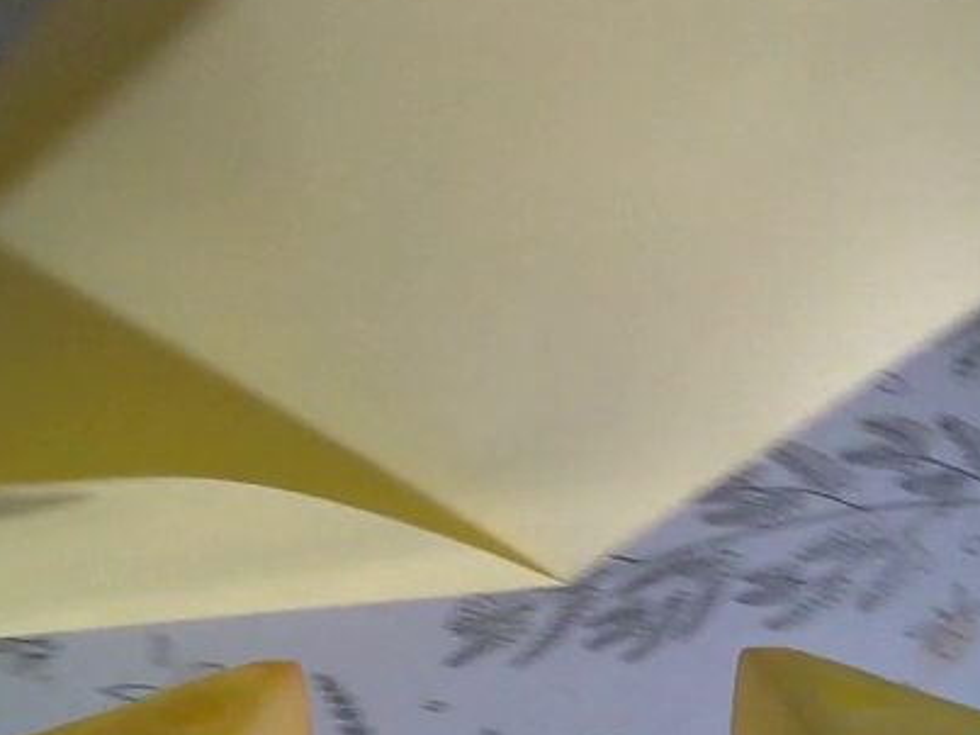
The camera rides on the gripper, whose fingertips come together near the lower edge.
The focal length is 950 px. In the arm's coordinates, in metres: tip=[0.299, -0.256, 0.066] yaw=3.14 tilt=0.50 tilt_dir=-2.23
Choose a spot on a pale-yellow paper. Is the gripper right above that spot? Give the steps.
Pale-yellow paper: pixel (482, 156)
Going straight down, the gripper lands at: (425, 582)
Offset right in the picture: about -0.001 m
Offset up in the picture: about 0.054 m
Picture right, in the arm's axes = (cos(yaw), sin(yaw)) = (cos(3.14), sin(3.14)) = (-1.000, 0.002)
Picture up, in the arm's axes = (-sin(yaw), cos(yaw)) = (-0.002, -1.000)
Move = offset right * picture right + offset up * picture up = -0.001 * (-1.000, 0.002) + 0.054 * (-0.002, -1.000) = (0.001, -0.054) m
Goal = tip + move = (0.299, -0.256) + (0.001, -0.054) = (0.300, -0.310) m
Distance to move = sqrt(0.001^2 + (-0.054)^2) = 0.054 m
Lined up (within 0.02 m)? 0.054 >= 0.02, so no
